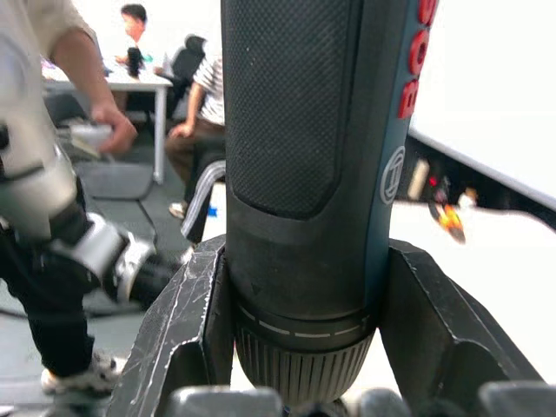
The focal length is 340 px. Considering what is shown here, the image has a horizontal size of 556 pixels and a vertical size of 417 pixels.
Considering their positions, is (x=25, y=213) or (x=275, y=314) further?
(x=25, y=213)

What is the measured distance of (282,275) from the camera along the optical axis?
0.224 feet

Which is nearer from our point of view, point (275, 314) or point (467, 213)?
point (275, 314)

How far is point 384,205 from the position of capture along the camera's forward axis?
67mm

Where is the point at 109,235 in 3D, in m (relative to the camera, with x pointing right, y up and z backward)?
(-0.164, -0.030, -0.327)

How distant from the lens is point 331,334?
0.075m

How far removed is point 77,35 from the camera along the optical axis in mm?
628

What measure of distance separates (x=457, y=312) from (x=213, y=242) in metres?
0.056

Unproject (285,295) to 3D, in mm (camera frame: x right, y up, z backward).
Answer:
(1, -19, -70)

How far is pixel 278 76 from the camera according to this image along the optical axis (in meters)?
0.057

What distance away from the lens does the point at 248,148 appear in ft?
0.208

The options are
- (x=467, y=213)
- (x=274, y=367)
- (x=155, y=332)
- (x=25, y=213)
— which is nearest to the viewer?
(x=155, y=332)

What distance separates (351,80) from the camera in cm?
5.5

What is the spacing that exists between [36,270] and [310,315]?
337mm

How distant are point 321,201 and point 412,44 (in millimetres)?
30

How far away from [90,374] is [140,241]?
2.914 feet

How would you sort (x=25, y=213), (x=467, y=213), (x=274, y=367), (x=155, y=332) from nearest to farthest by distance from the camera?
(x=155, y=332) < (x=274, y=367) < (x=25, y=213) < (x=467, y=213)

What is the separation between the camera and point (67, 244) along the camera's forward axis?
0.306 meters

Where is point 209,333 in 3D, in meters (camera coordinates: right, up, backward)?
(-0.012, -0.022, -0.059)

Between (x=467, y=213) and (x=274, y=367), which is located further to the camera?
(x=467, y=213)

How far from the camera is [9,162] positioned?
255 millimetres

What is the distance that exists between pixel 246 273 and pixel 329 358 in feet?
0.093
